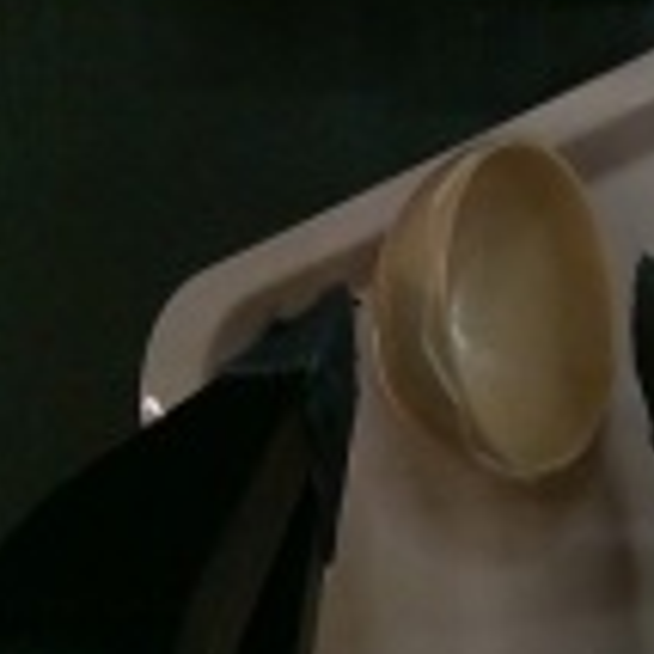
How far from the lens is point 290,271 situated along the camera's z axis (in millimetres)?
194

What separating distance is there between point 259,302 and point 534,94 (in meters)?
0.064

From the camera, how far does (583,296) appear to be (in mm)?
166

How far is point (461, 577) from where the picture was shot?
192 millimetres

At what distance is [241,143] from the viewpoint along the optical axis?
0.686 ft

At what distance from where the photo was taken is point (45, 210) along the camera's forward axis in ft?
0.729

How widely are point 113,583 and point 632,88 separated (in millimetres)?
130

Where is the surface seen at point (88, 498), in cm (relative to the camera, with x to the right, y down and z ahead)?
(-2.2, 1.2, 9.3)

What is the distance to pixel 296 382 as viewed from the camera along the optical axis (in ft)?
0.371

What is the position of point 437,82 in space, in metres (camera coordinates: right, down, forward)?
(0.023, -0.038, 0.197)

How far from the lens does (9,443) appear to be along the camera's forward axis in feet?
0.730

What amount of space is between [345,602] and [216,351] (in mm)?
46

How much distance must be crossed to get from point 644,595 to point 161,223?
116 mm

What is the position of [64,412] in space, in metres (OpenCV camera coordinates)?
(-0.056, 0.013, 0.219)

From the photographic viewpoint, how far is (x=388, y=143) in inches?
7.86

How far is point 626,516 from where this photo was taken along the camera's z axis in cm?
18.3
